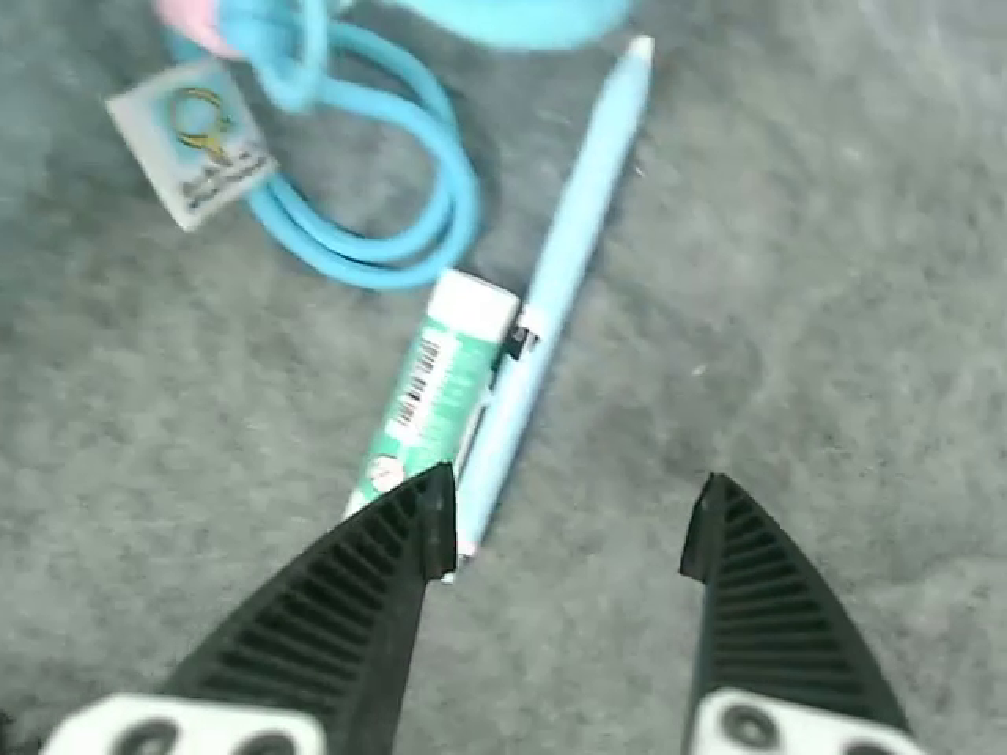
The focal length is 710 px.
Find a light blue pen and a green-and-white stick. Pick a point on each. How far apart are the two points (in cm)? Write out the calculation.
Light blue pen: at (567, 268), depth ≈ 17.4 cm
Green-and-white stick: at (430, 403), depth ≈ 17.0 cm
Offset in the image plane ≈ 4.7 cm
Depth offset = 17.4 − 17.0 = 0.4 cm
Total distance = √(offset in the image plane² + depth offset²) = √(4.7² + 0.4²) = 4.7 cm
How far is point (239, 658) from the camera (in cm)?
8.3
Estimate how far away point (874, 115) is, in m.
0.177
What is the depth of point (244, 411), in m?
0.184
